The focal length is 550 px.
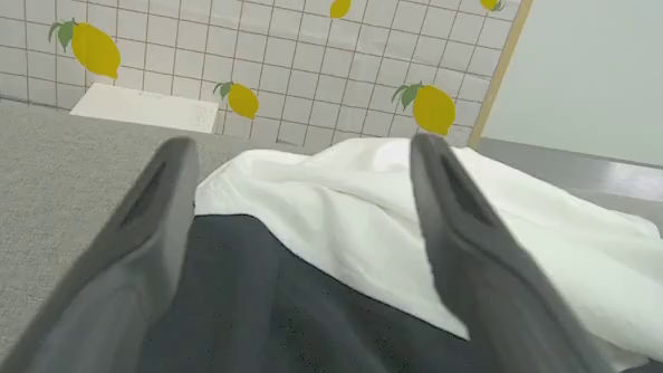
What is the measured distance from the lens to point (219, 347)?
0.24 m

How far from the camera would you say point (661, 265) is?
1.151ft

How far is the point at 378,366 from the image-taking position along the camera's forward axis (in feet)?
0.81

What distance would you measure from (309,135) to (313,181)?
0.66m

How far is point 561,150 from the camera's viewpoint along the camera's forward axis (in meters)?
1.25

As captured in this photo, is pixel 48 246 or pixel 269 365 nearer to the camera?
pixel 269 365

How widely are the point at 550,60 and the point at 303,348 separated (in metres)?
1.02

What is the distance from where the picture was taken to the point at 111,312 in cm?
7.0

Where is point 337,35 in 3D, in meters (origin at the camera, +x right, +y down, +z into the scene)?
(0.009, -0.248, 0.874)

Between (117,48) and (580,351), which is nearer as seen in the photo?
(580,351)

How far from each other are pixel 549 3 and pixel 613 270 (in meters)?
0.87

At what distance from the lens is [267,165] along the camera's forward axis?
0.33 metres

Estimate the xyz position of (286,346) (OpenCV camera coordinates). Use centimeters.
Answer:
(-2.1, 7.2, 25.8)

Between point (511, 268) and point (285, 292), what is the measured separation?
208 mm

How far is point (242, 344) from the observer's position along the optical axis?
240mm

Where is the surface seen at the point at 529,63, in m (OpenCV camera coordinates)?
(0.397, -0.251, 1.114)

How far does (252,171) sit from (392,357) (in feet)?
0.43

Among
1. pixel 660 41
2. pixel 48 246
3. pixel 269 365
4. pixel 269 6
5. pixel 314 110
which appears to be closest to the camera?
pixel 269 365

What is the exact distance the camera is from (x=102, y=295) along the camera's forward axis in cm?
7.0

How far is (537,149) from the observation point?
4.061ft

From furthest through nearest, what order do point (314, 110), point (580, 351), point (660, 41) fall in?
point (660, 41) → point (314, 110) → point (580, 351)

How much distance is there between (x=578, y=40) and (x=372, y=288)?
0.99m

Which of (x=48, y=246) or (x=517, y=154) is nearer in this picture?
(x=48, y=246)
